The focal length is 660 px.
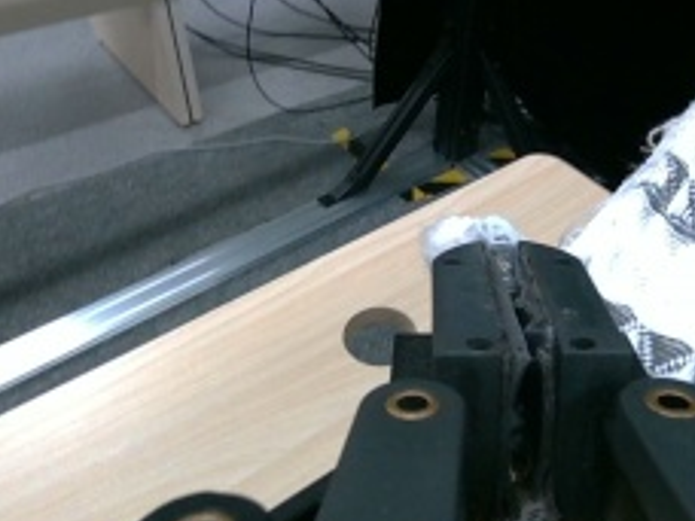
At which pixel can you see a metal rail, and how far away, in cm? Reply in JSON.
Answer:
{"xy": [77, 333], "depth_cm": 126.6}

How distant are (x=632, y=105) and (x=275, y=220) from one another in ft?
2.52

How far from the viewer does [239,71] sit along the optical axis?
191.4cm

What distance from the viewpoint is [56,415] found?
41.2 cm

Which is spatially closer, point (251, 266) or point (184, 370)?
point (184, 370)

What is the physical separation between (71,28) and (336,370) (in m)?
1.99

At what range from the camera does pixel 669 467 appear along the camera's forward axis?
0.06 meters

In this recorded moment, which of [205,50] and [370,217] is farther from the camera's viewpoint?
[205,50]

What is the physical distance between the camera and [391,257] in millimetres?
495

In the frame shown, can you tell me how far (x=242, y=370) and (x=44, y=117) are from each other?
1546 mm

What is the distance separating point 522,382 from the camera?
8.1 cm

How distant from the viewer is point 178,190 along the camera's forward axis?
1549 mm

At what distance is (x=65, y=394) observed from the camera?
1.382 ft

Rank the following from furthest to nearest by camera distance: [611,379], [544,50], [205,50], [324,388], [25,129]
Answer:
[205,50] → [25,129] → [544,50] → [324,388] → [611,379]

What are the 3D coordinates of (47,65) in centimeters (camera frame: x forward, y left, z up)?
(193.4, 80.8, 53.4)

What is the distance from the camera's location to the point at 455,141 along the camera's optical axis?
1535 mm

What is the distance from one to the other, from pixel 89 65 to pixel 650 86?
1517mm

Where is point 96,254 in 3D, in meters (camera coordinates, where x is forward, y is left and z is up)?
(1.416, 0.496, 0.013)
